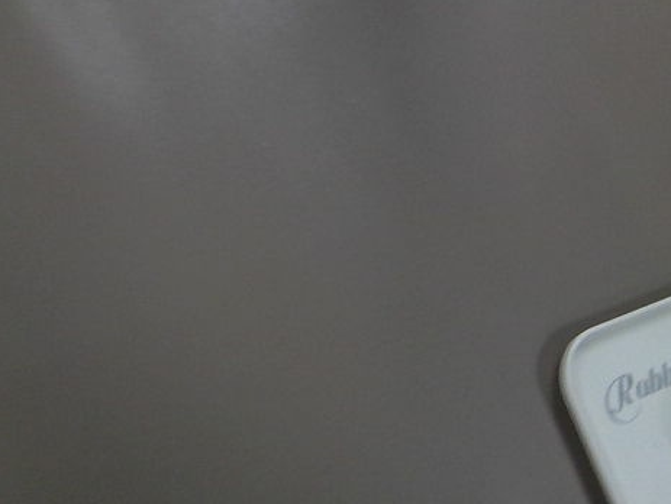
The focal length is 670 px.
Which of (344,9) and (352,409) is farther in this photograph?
(344,9)

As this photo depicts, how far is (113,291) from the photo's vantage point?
35.4cm

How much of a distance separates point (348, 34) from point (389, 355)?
206mm

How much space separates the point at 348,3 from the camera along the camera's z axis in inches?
17.41

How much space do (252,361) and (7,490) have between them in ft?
0.435

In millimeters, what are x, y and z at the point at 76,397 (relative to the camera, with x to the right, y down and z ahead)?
(-130, 73, 336)

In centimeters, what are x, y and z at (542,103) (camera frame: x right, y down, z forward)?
(14.1, -10.1, 46.4)

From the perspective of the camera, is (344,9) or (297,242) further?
(344,9)

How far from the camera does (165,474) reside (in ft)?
1.109

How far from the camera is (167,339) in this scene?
35.5 cm

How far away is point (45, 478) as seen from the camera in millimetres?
323

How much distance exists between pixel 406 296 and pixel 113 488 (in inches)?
7.48

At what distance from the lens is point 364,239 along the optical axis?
1.316ft

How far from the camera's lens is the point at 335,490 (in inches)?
14.09

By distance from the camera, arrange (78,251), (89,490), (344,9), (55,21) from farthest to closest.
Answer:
(344,9) > (55,21) > (78,251) > (89,490)

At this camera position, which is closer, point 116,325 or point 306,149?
point 116,325

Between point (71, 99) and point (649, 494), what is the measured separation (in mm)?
410

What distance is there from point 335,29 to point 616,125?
0.685 ft

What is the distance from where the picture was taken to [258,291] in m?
0.375

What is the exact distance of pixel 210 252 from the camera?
0.374 metres

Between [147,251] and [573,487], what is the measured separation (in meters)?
0.281

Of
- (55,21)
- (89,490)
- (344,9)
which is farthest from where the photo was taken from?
(344,9)

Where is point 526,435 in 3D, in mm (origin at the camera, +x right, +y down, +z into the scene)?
(113, 108, 395)
